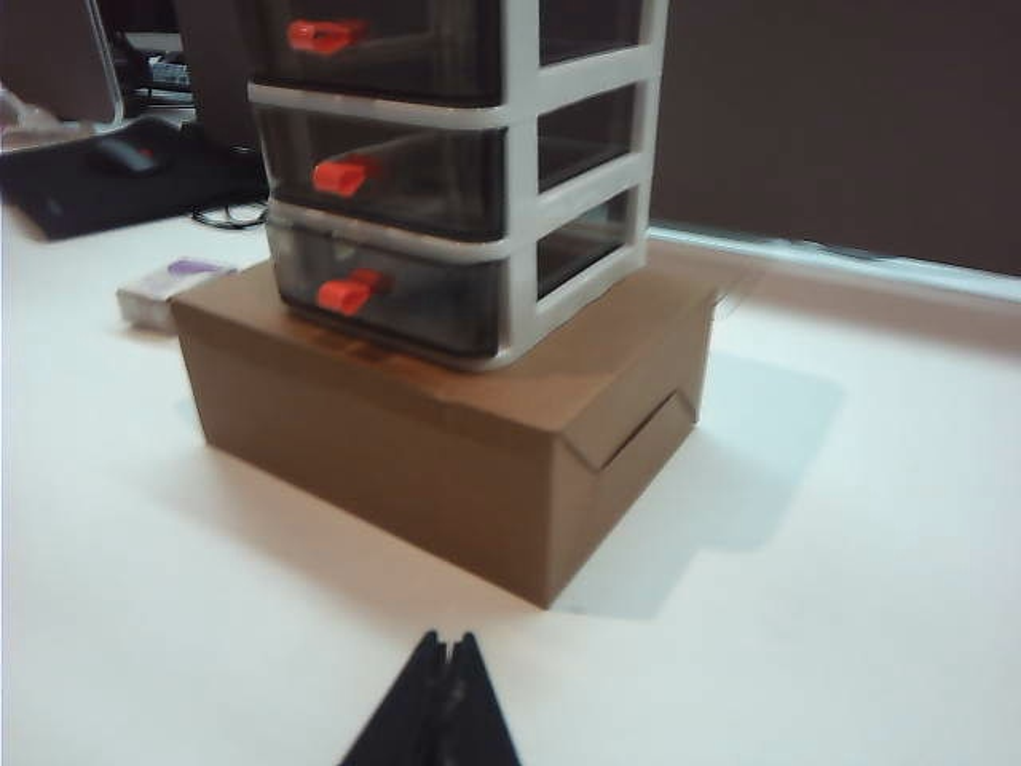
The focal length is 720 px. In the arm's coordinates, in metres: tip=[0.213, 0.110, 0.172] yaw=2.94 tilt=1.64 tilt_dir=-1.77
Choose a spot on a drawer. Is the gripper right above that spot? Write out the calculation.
Drawer: at (434, 304)
Where the gripper would land: below the image
Error right in the image ≈ -0.029 m
Error up in the image ≈ 0.208 m
Image right, in the arm's axes = (cos(yaw), sin(yaw)) = (cos(2.94), sin(2.94)) = (-0.980, 0.200)
Image up, in the arm's axes = (-sin(yaw), cos(yaw)) = (-0.200, -0.980)
Move = error right × image right + error up × image up = -0.029 × (-0.980, 0.200) + 0.208 × (-0.200, -0.980) = (-0.013, -0.210) m
Goal = tip + move = (0.213, 0.110) + (-0.013, -0.210) = (0.200, -0.100) m
Distance to move = √((-0.013)² + (-0.210)²) = 0.210 m
Lined up (within 0.02 m)? 0.210 ≥ 0.02, so no
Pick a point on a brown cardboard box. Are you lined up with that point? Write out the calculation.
Brown cardboard box: at (508, 469)
Where the gripper would land: below the image
Error right in the image ≈ 0.003 m
Error up in the image ≈ 0.165 m
Image right, in the arm's axes = (cos(yaw), sin(yaw)) = (cos(2.94), sin(2.94)) = (-0.980, 0.200)
Image up, in the arm's axes = (-sin(yaw), cos(yaw)) = (-0.200, -0.980)
Move = error right × image right + error up × image up = 0.003 × (-0.980, 0.200) + 0.165 × (-0.200, -0.980) = (-0.036, -0.161) m
Goal = tip + move = (0.213, 0.110) + (-0.036, -0.161) = (0.177, -0.051) m
Distance to move = √((-0.036)² + (-0.161)²) = 0.165 m
Lined up (within 0.02 m)? 0.165 ≥ 0.02, so no
